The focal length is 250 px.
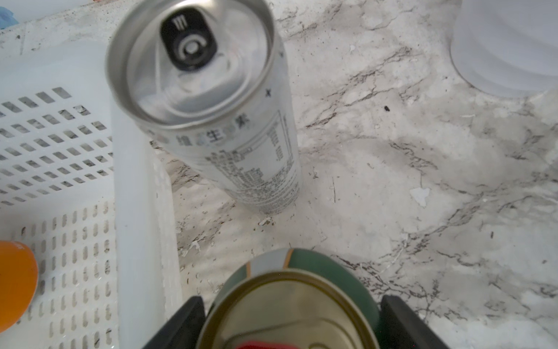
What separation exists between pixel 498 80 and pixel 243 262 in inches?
9.62

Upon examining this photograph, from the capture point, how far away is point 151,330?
9.3cm

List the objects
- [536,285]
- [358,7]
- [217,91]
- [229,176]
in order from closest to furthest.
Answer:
[217,91], [229,176], [536,285], [358,7]

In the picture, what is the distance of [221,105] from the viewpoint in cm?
7.2

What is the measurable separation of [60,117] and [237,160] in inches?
5.92

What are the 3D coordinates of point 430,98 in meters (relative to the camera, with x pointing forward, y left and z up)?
(0.217, -0.138, 0.064)

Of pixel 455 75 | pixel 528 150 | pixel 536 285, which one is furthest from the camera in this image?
pixel 455 75

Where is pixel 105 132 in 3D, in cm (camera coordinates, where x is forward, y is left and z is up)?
(18.0, 12.4, 2.8)

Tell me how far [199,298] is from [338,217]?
12.6cm

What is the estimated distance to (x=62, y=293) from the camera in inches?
8.11

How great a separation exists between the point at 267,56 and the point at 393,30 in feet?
0.76

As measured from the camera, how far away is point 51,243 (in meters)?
0.22

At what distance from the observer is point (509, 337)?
0.16 meters

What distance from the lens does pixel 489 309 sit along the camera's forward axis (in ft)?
0.54

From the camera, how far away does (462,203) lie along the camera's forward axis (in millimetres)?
188

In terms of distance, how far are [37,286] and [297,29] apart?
1.054ft

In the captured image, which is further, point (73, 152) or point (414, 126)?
point (414, 126)

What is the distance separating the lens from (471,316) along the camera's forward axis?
166 mm

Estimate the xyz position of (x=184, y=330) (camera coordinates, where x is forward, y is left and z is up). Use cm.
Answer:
(8.5, 3.2, -4.9)

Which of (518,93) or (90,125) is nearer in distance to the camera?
(90,125)

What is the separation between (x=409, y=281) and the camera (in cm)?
17.7

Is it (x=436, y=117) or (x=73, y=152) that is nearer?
(x=73, y=152)

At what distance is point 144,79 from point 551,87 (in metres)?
0.28
